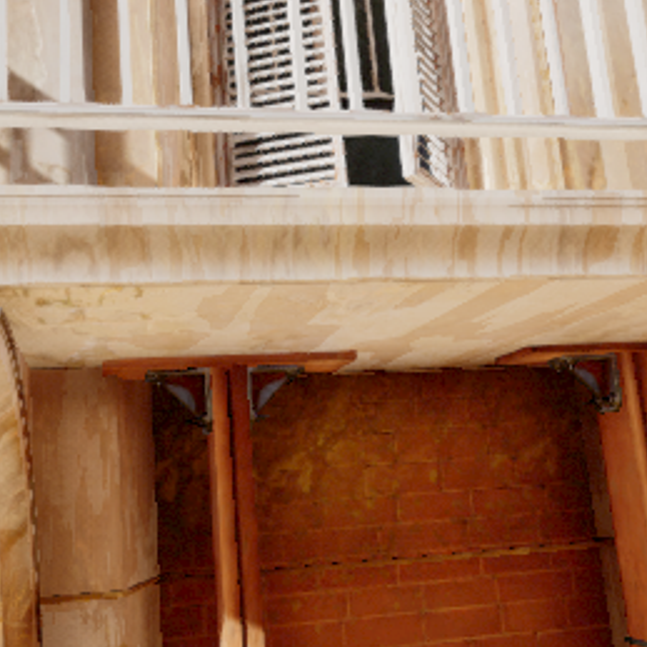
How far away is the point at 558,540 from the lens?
3334mm

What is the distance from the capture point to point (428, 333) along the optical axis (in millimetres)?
2466

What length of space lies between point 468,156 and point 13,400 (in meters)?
2.51

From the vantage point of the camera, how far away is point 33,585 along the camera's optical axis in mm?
2278

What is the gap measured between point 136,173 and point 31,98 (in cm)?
47

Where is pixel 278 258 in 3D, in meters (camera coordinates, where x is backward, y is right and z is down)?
(-1.68, -0.10, -0.13)

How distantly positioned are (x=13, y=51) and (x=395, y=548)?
2389 mm

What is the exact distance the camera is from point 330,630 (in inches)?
118

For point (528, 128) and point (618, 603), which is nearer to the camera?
point (528, 128)

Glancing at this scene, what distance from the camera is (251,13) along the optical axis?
12.6 ft

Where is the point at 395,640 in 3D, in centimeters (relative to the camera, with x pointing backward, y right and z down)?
(-306, 26, 121)

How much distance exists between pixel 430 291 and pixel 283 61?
2296 millimetres

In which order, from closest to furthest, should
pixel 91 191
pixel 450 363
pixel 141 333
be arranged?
pixel 91 191, pixel 141 333, pixel 450 363

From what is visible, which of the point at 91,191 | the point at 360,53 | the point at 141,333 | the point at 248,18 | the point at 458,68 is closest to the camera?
the point at 91,191

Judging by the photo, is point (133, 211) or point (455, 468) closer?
point (133, 211)

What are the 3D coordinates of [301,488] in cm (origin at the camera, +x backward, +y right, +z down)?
(-309, -10, 64)

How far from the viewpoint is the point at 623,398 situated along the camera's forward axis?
2978 mm

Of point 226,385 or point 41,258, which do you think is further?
point 226,385

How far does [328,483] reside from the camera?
3121 millimetres

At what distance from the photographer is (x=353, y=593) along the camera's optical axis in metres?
3.05

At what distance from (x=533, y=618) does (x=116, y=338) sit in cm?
209

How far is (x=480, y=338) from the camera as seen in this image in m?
2.64

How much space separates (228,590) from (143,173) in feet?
5.21
